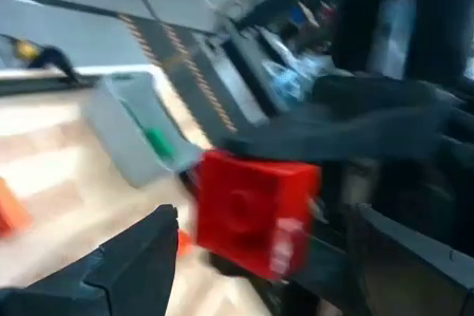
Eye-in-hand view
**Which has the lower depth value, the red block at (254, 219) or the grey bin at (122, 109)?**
the red block

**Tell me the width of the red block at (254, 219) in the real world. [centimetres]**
3.6 centimetres

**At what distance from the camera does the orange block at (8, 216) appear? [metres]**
0.364 metres

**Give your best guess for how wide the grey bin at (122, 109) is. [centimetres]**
18.2 centimetres

